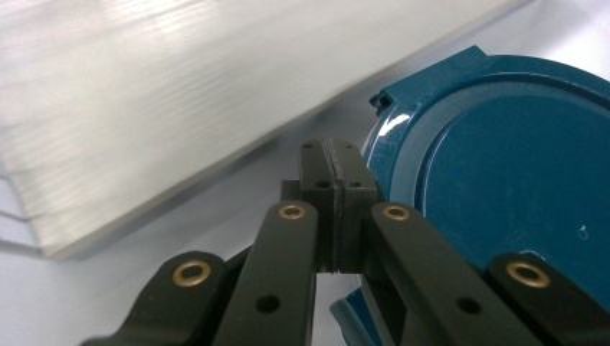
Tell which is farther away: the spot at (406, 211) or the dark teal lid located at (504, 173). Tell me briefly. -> The dark teal lid located at (504, 173) is the farther one.
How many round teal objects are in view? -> Just one
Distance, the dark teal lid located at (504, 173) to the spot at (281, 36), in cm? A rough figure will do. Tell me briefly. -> Around 14 cm.
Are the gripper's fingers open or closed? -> The gripper is closed, with its fingertips together.
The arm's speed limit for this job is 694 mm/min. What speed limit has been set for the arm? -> 694 mm/min
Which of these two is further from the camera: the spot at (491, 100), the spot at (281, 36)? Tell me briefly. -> The spot at (281, 36), by depth.
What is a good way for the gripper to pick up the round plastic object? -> Open the fingers and pinch it gently by its rim or a protruding tab.
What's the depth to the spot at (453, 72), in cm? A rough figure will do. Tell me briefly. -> Roughly 13 cm.
